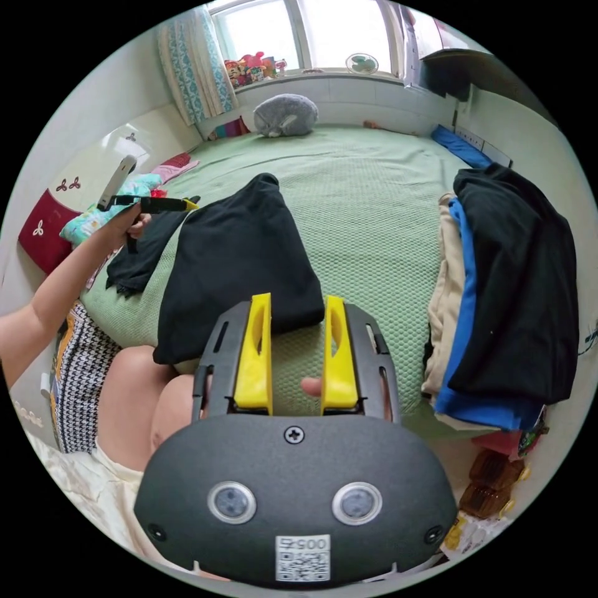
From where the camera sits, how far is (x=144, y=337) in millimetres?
285

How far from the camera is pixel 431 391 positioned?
113mm

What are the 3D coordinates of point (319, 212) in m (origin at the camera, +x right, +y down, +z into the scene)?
(0.046, -0.183, 0.325)

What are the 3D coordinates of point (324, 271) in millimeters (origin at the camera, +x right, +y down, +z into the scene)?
(42, -48, 262)

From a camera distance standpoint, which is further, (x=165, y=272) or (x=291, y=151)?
(x=291, y=151)

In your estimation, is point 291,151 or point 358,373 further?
point 291,151

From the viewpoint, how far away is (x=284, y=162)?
50.3cm

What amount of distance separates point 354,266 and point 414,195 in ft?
0.924

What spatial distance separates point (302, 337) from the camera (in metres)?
0.224

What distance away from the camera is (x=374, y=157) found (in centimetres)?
45.1

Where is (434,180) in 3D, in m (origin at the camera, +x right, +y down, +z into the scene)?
(0.410, -0.362, 0.346)

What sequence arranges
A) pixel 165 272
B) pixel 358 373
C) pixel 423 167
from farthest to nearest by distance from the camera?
pixel 423 167
pixel 165 272
pixel 358 373

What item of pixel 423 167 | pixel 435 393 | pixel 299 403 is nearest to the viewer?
pixel 435 393

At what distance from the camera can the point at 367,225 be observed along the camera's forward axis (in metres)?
0.285

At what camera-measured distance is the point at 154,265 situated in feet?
1.177

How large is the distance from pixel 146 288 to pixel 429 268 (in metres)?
0.600

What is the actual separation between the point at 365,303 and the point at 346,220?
0.171 m

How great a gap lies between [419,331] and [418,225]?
0.212 m

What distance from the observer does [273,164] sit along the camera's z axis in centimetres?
50.2

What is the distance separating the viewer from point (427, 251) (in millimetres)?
241

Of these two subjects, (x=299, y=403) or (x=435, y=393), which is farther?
(x=299, y=403)

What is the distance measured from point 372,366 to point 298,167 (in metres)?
0.589

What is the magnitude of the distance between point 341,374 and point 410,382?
17.1cm
